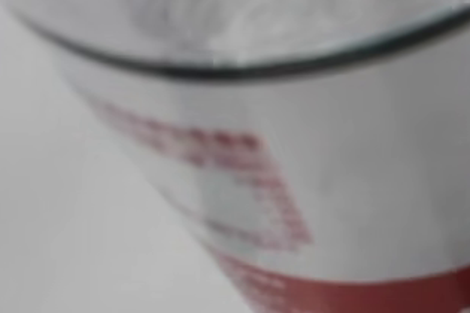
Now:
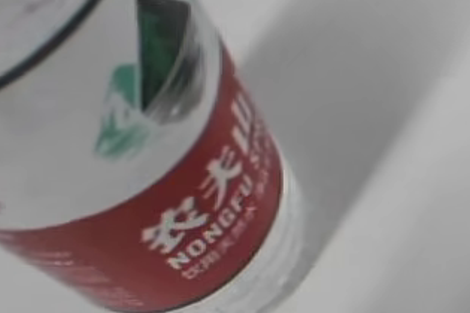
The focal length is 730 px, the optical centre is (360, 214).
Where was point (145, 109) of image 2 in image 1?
out of view
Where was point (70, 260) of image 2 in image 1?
out of view
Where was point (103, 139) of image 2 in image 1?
out of view
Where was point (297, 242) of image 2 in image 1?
out of view
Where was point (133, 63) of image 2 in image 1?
out of view
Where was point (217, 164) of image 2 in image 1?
out of view
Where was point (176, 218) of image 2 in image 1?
out of view
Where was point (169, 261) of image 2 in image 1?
out of view
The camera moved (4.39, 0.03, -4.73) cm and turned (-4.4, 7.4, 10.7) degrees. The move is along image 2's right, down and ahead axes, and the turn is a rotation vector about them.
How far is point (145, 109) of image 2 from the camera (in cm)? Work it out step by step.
In image 1: out of view, so can't triangulate
Depth by eye ≈ 12.0 cm
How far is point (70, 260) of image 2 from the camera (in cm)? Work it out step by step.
In image 1: out of view, so can't triangulate
Depth by eye ≈ 14.3 cm
